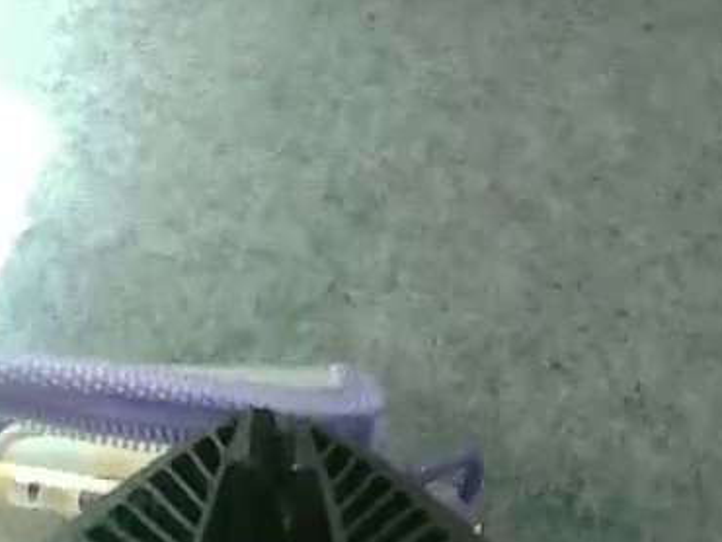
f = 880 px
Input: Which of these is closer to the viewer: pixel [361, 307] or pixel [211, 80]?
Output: It's pixel [361, 307].
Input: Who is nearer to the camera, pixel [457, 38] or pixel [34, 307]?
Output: Pixel [34, 307], it seems.
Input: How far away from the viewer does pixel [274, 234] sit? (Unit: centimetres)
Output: Maybe 36.4 cm.
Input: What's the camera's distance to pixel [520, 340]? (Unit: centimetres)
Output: Maybe 33.2 cm.
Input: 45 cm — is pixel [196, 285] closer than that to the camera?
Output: Yes
